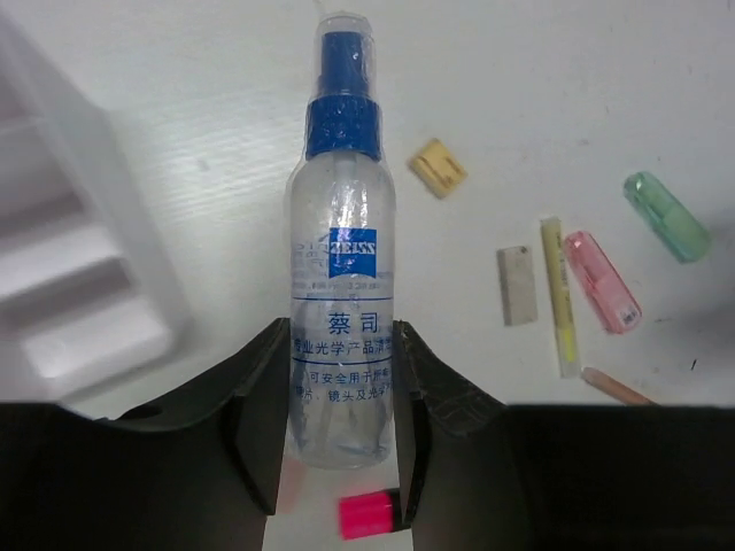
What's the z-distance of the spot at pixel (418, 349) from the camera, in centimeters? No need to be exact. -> about 11cm
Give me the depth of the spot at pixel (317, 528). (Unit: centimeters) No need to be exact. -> about 31cm
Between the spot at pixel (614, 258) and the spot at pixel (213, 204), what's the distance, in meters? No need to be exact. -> about 0.30m
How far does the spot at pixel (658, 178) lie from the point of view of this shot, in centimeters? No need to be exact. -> about 35cm
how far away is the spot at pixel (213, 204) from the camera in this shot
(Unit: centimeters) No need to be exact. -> about 28cm
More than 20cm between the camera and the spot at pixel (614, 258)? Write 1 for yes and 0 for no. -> 1
